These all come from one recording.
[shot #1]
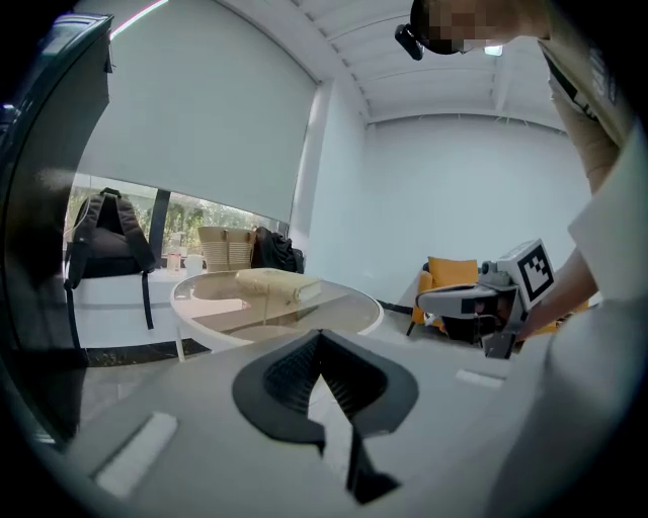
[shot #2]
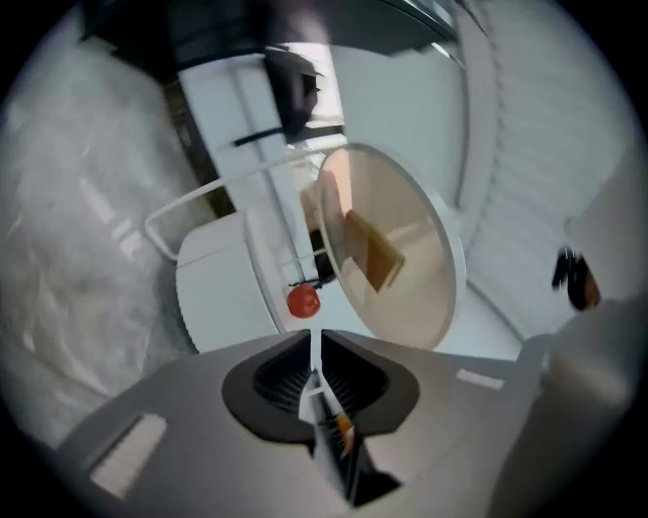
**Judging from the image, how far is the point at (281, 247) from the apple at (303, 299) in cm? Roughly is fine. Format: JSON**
{"result_cm": 56}

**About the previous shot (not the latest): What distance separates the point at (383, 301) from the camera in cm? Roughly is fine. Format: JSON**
{"result_cm": 186}

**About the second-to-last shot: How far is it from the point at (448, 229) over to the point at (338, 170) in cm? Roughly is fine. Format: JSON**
{"result_cm": 142}

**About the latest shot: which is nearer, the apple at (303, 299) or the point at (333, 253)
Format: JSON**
{"result": "apple at (303, 299)"}

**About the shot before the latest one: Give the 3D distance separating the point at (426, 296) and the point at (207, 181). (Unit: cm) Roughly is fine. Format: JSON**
{"result_cm": 107}

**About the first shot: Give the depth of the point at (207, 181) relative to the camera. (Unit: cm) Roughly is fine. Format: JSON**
{"result_cm": 70}

